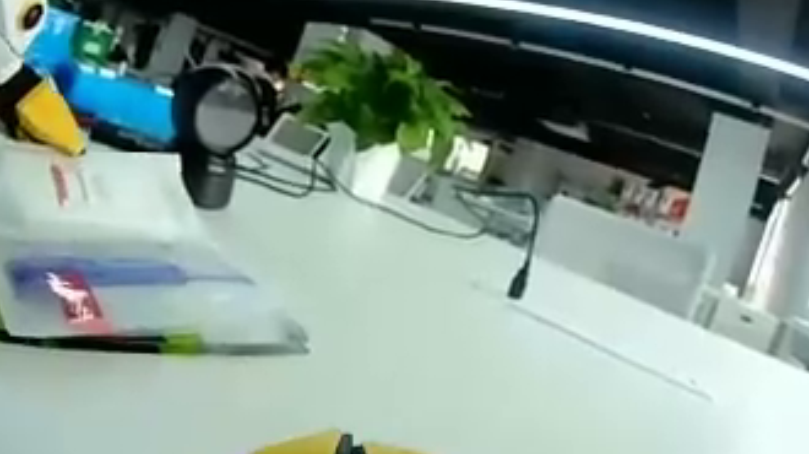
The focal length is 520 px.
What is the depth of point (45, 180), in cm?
24.5
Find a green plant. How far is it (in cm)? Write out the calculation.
Location: (383, 96)
Edges: (304, 61), (454, 136)
Apparent span = √((454 - 304)² + (136 - 61)²) = 168 px
Actual span ≈ 33.3 cm
Distance from the camera = focal length × actual span / apparent span = 520 × 33.3 / 168 = 103.1 cm
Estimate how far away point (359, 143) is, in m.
1.011
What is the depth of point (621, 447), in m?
0.245
